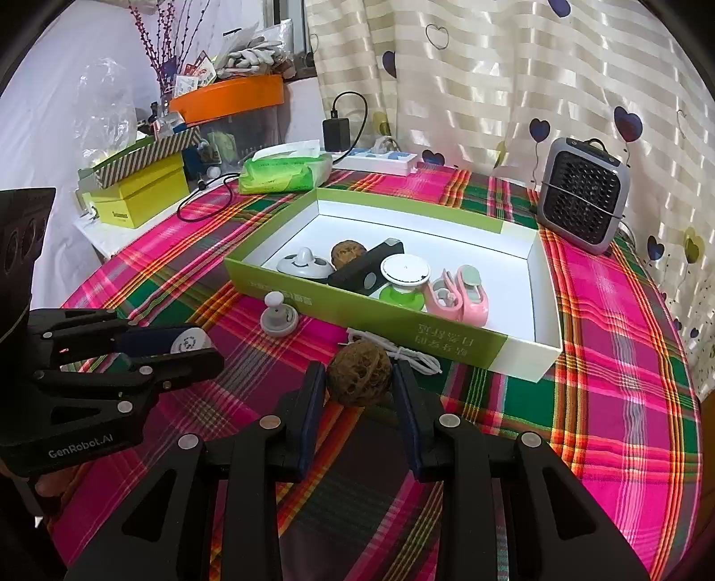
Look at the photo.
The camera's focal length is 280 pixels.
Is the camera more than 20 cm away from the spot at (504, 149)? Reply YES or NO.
YES.
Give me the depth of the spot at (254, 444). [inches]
2.6 in.
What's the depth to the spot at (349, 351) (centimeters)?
12.0 cm.
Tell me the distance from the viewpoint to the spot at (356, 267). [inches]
7.5 in.
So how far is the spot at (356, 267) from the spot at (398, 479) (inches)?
5.4 in.
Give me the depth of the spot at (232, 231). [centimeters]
30.5 cm.
